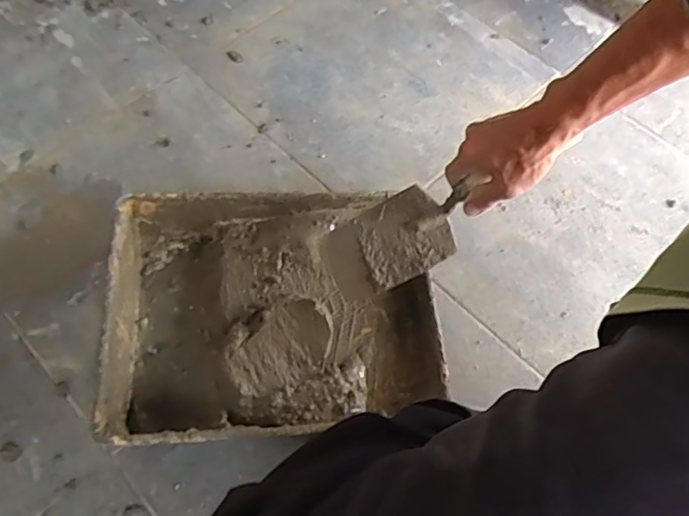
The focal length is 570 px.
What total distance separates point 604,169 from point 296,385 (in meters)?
0.51

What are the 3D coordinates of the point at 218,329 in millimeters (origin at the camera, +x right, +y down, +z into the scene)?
(-141, 80, 642)

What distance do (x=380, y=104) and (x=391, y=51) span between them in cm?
10.8

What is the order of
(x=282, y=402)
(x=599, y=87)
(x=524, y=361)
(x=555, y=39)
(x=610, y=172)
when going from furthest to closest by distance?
(x=555, y=39) > (x=610, y=172) > (x=524, y=361) > (x=282, y=402) > (x=599, y=87)

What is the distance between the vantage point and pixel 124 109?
2.683ft

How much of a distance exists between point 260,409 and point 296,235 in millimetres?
212

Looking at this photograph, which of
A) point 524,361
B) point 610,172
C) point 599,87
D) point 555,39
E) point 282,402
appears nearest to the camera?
point 599,87

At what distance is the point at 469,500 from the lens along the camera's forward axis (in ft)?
0.51

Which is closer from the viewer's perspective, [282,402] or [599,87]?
[599,87]

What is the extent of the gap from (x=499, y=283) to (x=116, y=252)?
446 mm

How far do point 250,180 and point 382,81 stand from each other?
25.6 cm

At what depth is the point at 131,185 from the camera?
2.490 ft

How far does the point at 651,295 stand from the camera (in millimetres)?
303

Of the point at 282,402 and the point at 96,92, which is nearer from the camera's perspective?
the point at 282,402

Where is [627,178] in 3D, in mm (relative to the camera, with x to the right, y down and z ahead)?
(382, -108, 772)

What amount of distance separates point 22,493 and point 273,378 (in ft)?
0.91

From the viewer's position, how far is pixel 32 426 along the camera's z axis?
61.4 centimetres

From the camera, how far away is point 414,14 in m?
0.91

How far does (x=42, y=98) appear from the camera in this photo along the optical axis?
2.687 ft

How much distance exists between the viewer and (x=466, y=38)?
0.89 meters

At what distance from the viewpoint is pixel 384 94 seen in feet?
2.74

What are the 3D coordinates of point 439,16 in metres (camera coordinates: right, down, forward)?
(0.152, -0.384, 0.910)

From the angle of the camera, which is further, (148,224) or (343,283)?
(148,224)
